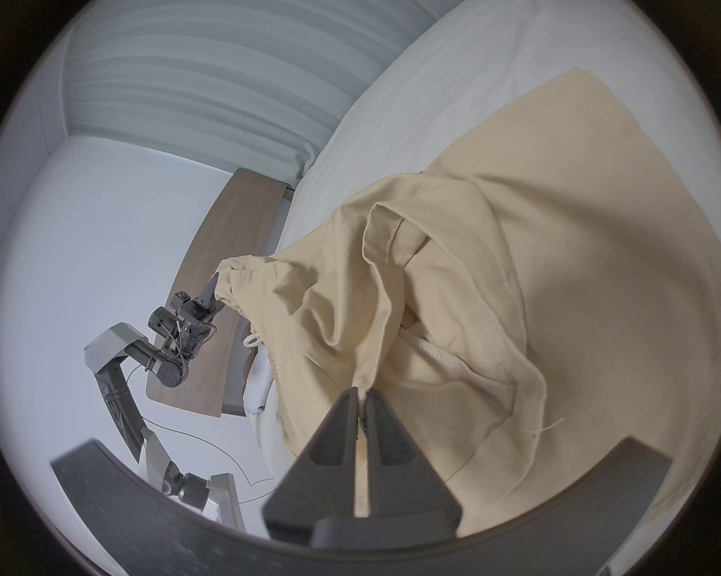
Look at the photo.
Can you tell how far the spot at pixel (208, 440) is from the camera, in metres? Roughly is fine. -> 0.63 metres
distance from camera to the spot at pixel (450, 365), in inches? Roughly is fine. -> 4 inches
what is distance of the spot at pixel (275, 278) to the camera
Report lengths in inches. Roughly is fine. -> 8 inches
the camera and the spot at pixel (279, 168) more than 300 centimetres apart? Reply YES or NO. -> NO
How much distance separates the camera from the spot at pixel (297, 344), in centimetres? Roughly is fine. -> 11 centimetres
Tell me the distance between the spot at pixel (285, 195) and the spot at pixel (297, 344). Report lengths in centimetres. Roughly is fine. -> 147 centimetres
